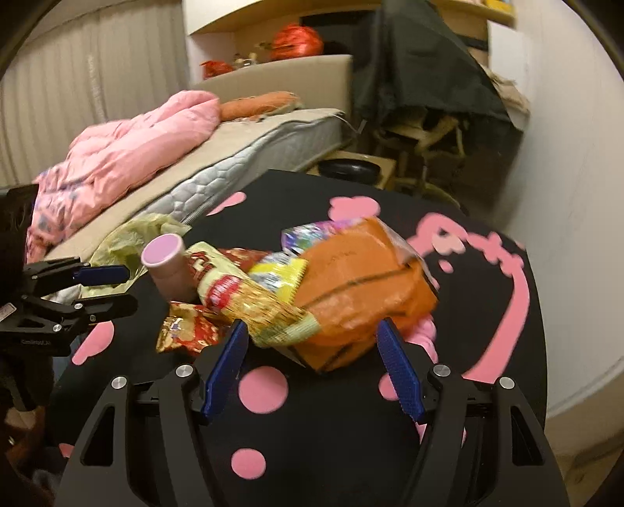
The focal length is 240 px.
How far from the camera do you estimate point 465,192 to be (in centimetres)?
135.3

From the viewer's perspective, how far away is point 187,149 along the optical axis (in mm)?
677

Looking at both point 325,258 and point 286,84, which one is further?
point 286,84

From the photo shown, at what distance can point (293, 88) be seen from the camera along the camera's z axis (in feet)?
3.724

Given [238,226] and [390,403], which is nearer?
[390,403]

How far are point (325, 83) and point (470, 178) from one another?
3.561 ft

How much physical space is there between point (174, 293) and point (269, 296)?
0.442 ft

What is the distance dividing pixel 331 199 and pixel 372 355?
0.262 metres

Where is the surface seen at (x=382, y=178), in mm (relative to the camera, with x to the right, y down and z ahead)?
(266, -316, 857)

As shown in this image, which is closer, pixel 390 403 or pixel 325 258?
pixel 390 403

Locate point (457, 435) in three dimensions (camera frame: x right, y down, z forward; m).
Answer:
(0.040, 0.047, 0.044)

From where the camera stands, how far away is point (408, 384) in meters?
0.074

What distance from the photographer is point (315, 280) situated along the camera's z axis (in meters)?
0.210

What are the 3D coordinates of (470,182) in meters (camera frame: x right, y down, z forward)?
(1.055, -0.528, 1.290)

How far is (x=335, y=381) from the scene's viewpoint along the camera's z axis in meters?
0.190

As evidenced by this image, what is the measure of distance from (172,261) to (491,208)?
1675 mm

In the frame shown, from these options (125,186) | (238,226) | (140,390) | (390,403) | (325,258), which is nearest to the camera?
(140,390)

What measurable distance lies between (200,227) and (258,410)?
0.913 feet

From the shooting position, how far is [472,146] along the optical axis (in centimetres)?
75.8

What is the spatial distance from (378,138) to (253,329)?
3.781ft

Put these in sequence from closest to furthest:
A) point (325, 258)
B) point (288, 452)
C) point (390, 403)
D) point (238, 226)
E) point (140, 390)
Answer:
point (140, 390) → point (288, 452) → point (390, 403) → point (325, 258) → point (238, 226)

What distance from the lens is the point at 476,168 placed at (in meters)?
1.201

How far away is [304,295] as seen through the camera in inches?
7.93
